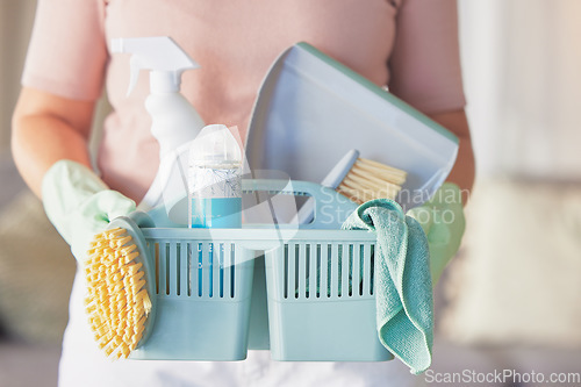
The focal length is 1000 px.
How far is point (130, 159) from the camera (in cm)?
142.4
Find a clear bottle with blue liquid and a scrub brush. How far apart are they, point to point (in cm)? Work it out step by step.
Clear bottle with blue liquid: at (215, 179), depth ≈ 115.4 cm
Scrub brush: at (120, 286), depth ≈ 108.1 cm
Offset in the image plane ≈ 15.2 cm
Depth offset = 115.4 − 108.1 = 7.3 cm
Total distance = √(offset in the image plane² + depth offset²) = √(15.2² + 7.3²) = 16.9 cm
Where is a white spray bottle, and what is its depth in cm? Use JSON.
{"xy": [165, 113], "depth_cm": 125.7}
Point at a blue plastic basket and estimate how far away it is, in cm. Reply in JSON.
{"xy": [323, 298], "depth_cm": 113.9}
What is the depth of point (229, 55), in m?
1.397
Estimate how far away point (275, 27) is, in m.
1.399
